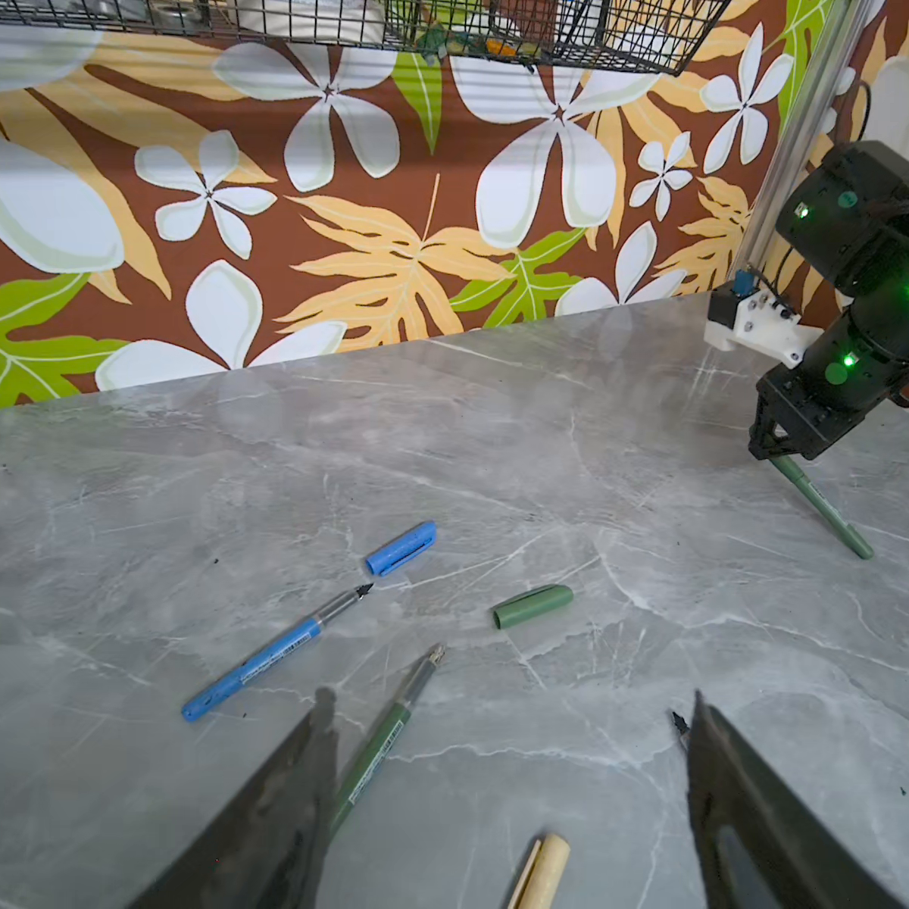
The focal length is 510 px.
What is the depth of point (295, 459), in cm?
43.7
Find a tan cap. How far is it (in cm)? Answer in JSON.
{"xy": [546, 865], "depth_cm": 25.1}
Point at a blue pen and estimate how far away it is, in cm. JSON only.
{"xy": [277, 657], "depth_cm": 31.1}
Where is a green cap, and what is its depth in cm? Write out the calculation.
Pixel: (535, 607)
Edges: (493, 619), (571, 589)
Apparent size = sqrt((571 - 493)**2 + (619 - 589)**2) = 84 px
Actual size ~ 6.0 cm
Depth = focal length * actual size / apparent size = 510 * 6.0 / 84 = 36.4 cm
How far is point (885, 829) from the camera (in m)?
0.288
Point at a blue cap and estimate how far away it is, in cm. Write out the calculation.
Pixel: (402, 547)
Edges: (367, 571), (435, 528)
Apparent size = sqrt((435 - 367)**2 + (571 - 528)**2) = 80 px
Actual size ~ 5.7 cm
Depth = focal length * actual size / apparent size = 510 * 5.7 / 80 = 36.3 cm
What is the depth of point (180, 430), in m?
0.445
